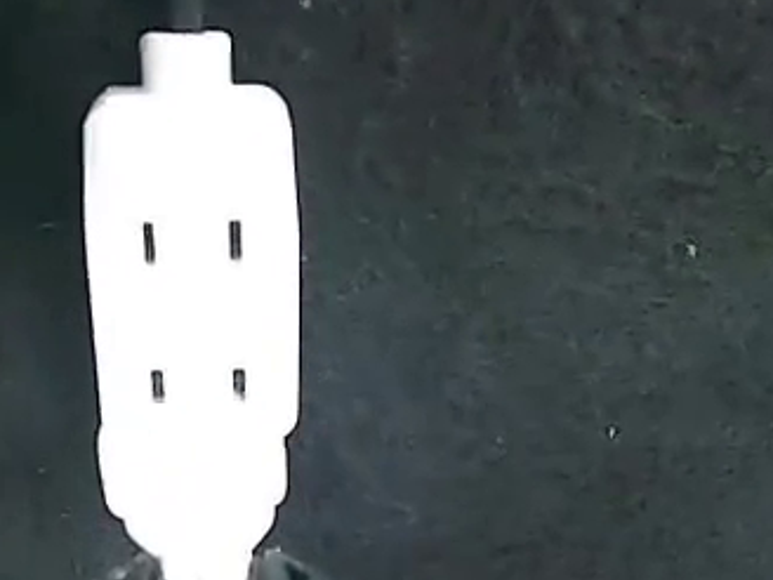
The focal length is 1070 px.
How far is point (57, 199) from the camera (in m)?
0.162
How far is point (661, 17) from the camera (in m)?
0.156
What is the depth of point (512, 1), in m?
0.154
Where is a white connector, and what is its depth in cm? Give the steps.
Pixel: (192, 194)
Edges: (95, 340), (298, 340)
Span in the image = 298 - 95 = 203 px
Real span: about 2.6 cm
Depth = focal length * real span / span in the image = 1070 * 2.6 / 203 = 13.7 cm
